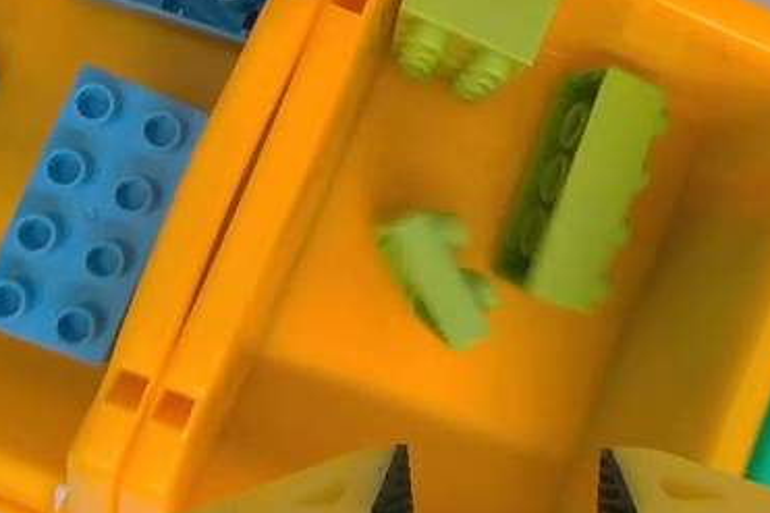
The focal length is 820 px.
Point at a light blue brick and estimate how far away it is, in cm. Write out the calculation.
Location: (59, 287)
Edge pixels: (35, 343), (141, 88)
Apparent size = sqrt((141 - 35)^2 + (343 - 88)^2) = 276 px
Actual size: about 6.3 cm
Depth = focal length * actual size / apparent size = 820 * 6.3 / 276 = 18.7 cm
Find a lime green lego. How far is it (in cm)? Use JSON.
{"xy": [474, 17], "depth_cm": 17.8}
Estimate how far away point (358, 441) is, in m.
0.24
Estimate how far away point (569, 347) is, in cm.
24.5
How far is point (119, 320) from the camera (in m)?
0.18
